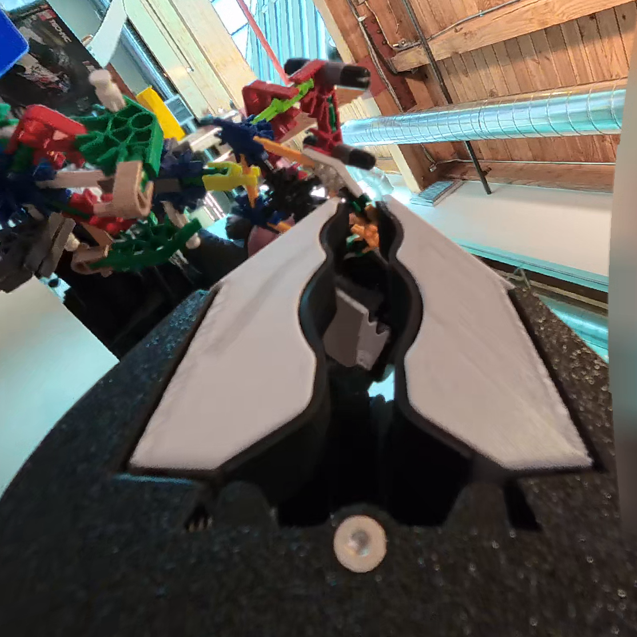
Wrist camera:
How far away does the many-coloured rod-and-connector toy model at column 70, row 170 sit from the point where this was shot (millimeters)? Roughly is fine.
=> 147mm
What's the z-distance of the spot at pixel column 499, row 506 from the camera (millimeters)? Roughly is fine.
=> 60mm
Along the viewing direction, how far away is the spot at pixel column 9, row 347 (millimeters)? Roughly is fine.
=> 272mm
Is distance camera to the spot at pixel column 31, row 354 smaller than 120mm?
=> no
